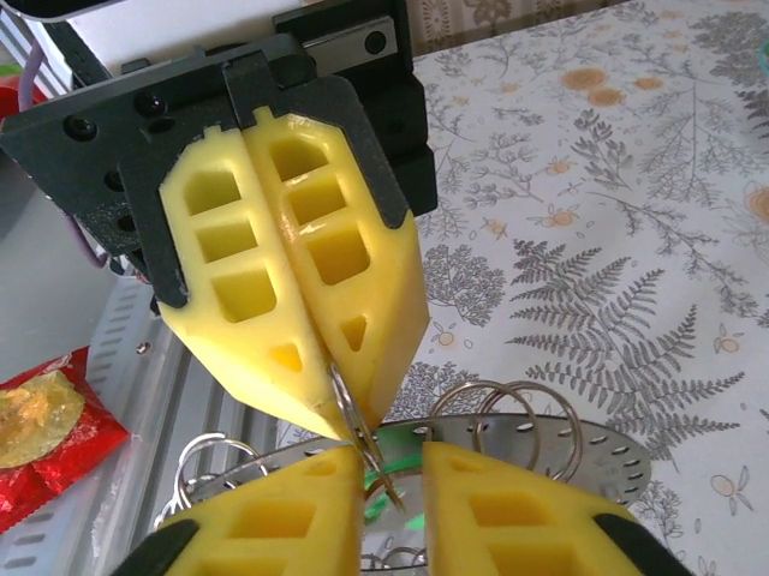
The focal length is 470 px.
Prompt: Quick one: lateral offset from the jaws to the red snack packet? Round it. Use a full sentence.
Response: The lateral offset of the red snack packet from the gripper fingertips is 18cm left.

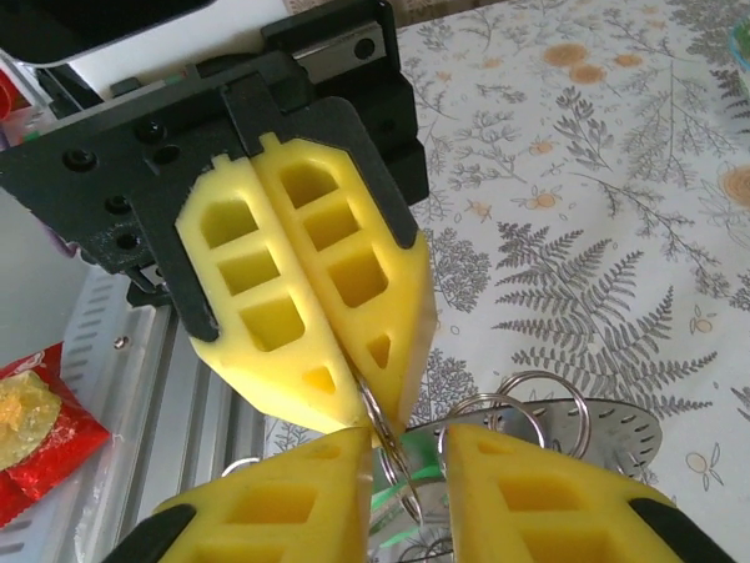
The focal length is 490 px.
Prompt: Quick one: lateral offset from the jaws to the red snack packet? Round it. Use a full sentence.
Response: The lateral offset of the red snack packet from the gripper fingertips is 18cm left.

